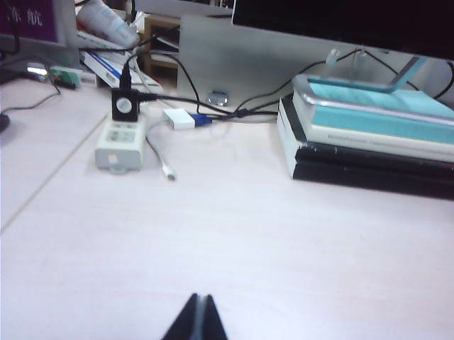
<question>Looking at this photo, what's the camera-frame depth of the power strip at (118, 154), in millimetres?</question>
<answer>411 mm</answer>
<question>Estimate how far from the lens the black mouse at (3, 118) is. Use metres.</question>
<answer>0.476 m</answer>
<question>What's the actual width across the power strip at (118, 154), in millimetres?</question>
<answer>57 mm</answer>
